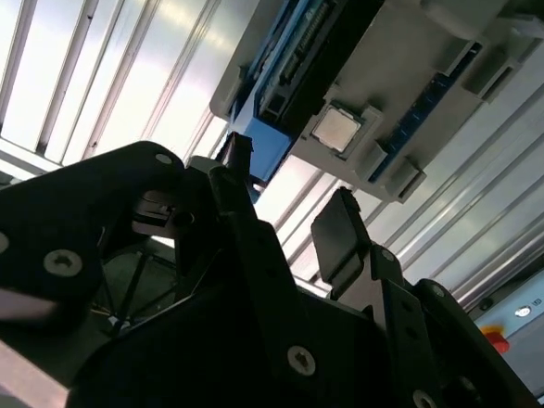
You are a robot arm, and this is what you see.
Tell me if the point at (203, 372) is beyond 6 inches from the camera.
No
How long would a straight line from the point at (515, 376) to the point at (106, 110) be? Give it in inches. A rough figure will do.
13 inches
What distance separates the point at (106, 110) from the camera? Give it in inches. A rough figure will do.
13 inches
Compute the depth of the point at (15, 312) in camera coordinates. Give it in inches. A rough figure will do.
2 inches
Check whether the distance from the camera to the point at (473, 184) exceeds 27 inches.
No
Depth to the point at (515, 376), please. Give it in inches. A rough figure will do.
4 inches
